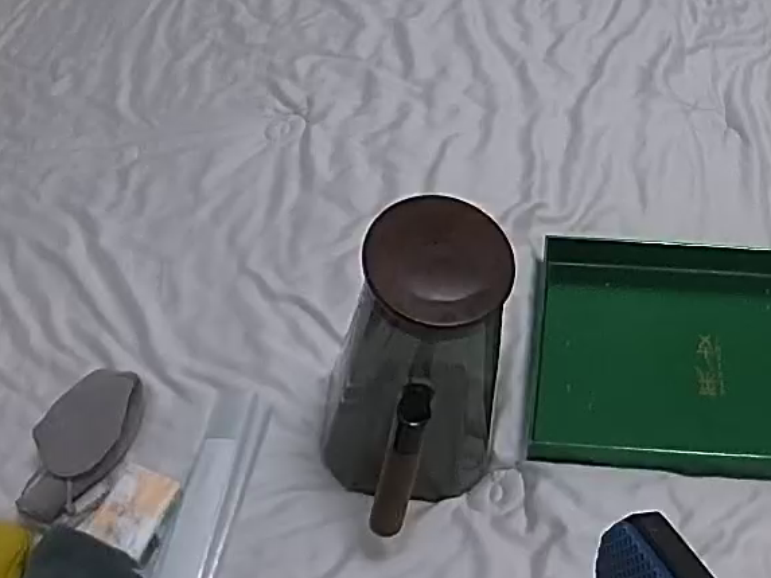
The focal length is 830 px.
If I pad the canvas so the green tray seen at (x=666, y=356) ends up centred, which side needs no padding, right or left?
Left
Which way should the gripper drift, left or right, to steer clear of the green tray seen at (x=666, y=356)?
Left
